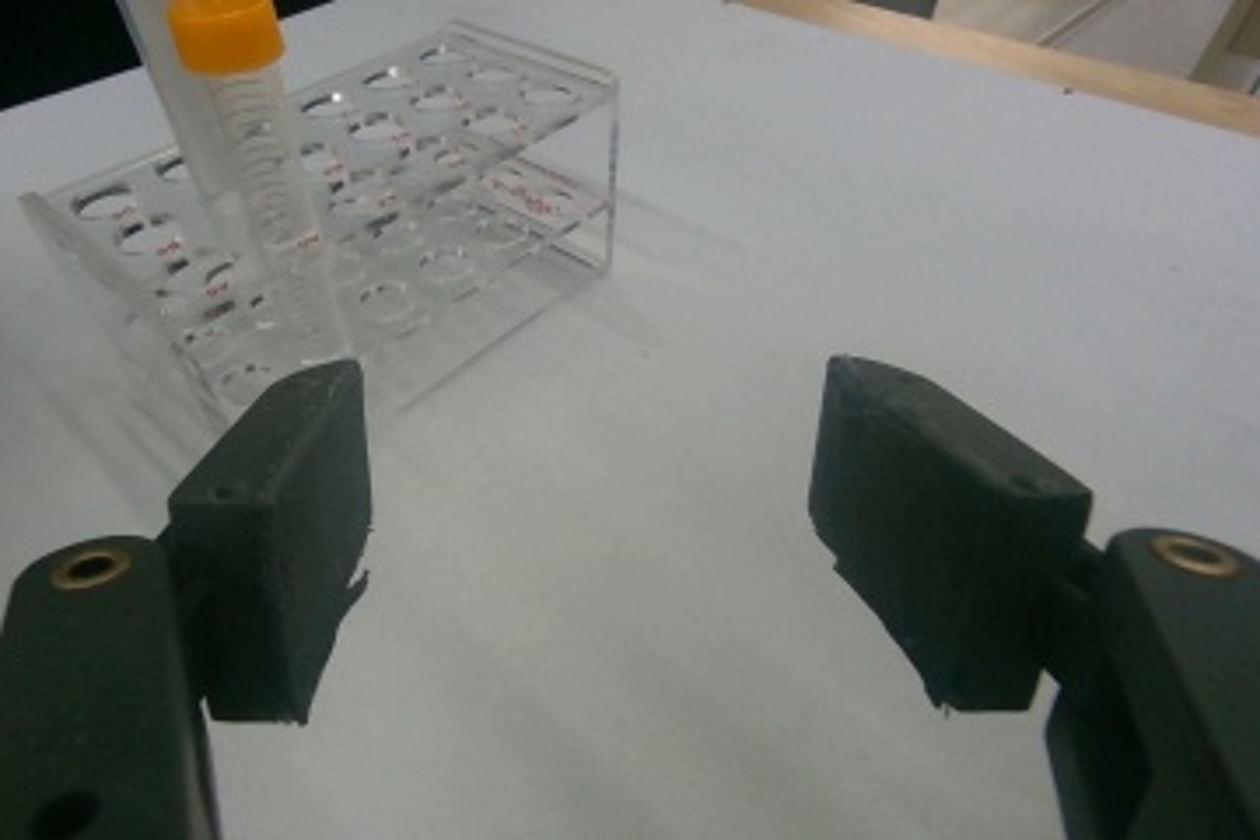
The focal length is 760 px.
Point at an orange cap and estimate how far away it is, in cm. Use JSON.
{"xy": [225, 54], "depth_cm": 15.0}
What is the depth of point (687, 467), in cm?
22.0
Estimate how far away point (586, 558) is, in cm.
20.1
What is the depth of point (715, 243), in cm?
29.4
